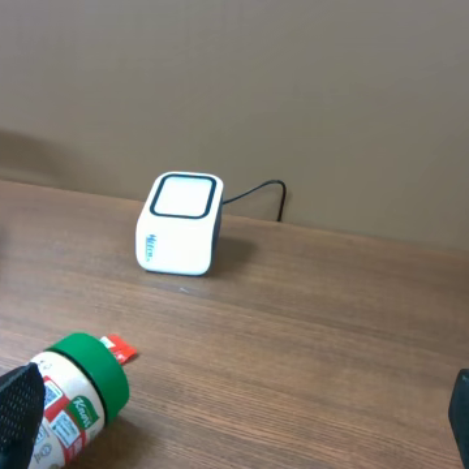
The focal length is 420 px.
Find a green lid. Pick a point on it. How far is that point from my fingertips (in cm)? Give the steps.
Where the fingertips would meet: pixel (246, 388), depth ≈ 9.5 cm
Green lid: pixel (78, 345), depth ≈ 26.4 cm
Ahead = object depth − fingertip depth = 26.4 − 9.5 = 16.9 cm
Right of the fingertips ≈ -10.5 cm
Down from the fingertips ≈ 3.6 cm
Distance = √(ahead² + right² + down²) = √(16.9² + (-10.5)² + 3.6²) = 20.2 cm
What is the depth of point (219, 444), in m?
0.295
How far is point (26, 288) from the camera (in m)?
0.457
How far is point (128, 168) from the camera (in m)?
0.681
